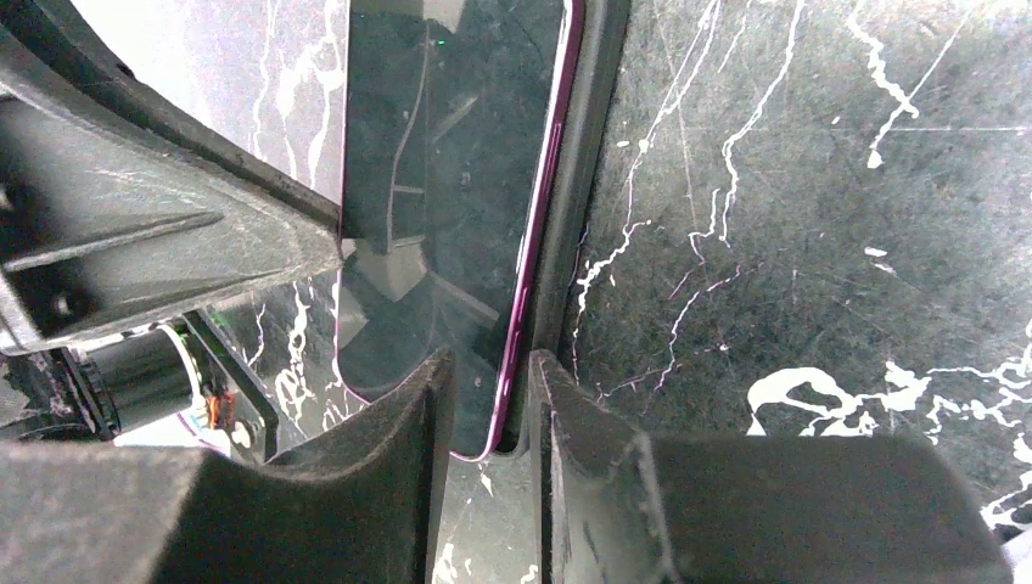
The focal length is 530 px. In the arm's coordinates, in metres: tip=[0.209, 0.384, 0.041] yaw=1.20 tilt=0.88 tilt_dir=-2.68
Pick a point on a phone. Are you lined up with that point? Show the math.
Phone: at (460, 66)
Where the gripper would land if lowered straight down: (506, 351)
Error right in the image ≈ -0.015 m
Error up in the image ≈ 0.078 m
Image right, in the arm's axes = (cos(yaw), sin(yaw)) = (cos(1.20), sin(1.20)) = (0.362, 0.932)
Image up, in the arm's axes = (-sin(yaw), cos(yaw)) = (-0.932, 0.362)
Move = error right × image right + error up × image up = -0.015 × (0.362, 0.932) + 0.078 × (-0.932, 0.362) = (-0.078, 0.014) m
Goal = tip + move = (0.209, 0.384) + (-0.078, 0.014) = (0.131, 0.398) m
Length of the move = √((-0.078)² + 0.014²) = 0.079 m
Lined up (within 0.02 m)? 0.079 ≥ 0.02, so no
